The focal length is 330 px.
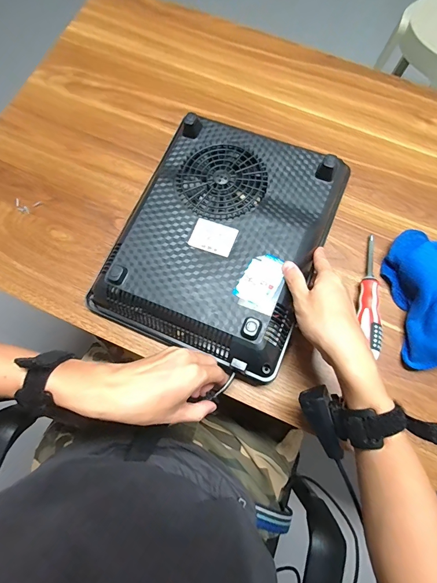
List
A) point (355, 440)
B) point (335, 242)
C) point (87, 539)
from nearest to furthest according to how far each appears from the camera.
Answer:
point (87, 539)
point (355, 440)
point (335, 242)

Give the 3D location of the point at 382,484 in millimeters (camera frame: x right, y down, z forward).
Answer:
(147, 173, 295)

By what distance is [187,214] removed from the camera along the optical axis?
441 mm

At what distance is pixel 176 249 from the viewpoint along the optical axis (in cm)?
42.4

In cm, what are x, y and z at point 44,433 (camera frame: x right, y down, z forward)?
(-31.5, 25.7, 60.0)

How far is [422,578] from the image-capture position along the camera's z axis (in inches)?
10.56

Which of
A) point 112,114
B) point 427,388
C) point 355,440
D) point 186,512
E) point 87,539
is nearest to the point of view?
point 87,539

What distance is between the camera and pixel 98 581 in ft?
0.77

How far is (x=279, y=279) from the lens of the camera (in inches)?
15.61

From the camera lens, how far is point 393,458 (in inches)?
11.52

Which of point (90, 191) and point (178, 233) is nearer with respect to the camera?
point (178, 233)

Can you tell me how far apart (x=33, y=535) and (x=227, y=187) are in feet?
1.34

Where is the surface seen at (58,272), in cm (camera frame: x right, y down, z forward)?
(-23.0, -2.7, 47.7)

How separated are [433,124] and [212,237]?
44.1 centimetres

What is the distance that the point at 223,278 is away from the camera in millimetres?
405

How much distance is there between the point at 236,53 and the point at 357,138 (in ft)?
0.82

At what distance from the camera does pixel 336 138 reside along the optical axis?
546 millimetres

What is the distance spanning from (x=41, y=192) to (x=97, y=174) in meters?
0.09

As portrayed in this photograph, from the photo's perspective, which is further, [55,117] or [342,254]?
[55,117]

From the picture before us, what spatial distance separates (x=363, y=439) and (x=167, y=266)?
0.926ft

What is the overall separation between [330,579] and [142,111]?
76.0 cm

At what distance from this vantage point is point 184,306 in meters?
0.40

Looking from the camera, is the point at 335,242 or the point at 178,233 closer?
the point at 178,233
